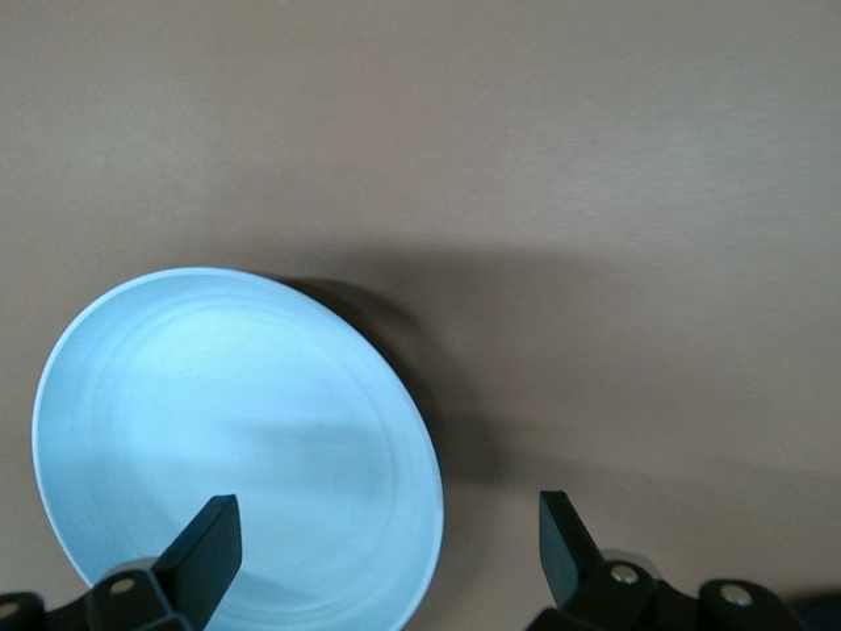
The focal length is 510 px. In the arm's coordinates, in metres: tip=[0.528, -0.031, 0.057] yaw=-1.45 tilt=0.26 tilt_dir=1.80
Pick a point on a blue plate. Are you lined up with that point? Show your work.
Blue plate: pixel (237, 434)
Going straight down, the gripper lands at: (428, 442)
Error right in the picture ≈ -0.101 m
Error up in the picture ≈ -0.009 m
Picture right, in the arm's axes = (cos(yaw), sin(yaw)) = (cos(-1.45), sin(-1.45)) = (0.121, -0.993)
Picture up, in the arm's axes = (-sin(yaw), cos(yaw)) = (0.993, 0.121)
Move = error right * picture right + error up * picture up = -0.101 * (0.121, -0.993) + (-0.009) * (0.993, 0.121) = (-0.021, 0.099) m
Target = tip + move = (0.528, -0.031) + (-0.021, 0.099) = (0.507, 0.068) m
Length of the move = sqrt((-0.021)^2 + 0.099^2) = 0.101 m
Lined up (within 0.02 m)? 0.101 >= 0.02, so no
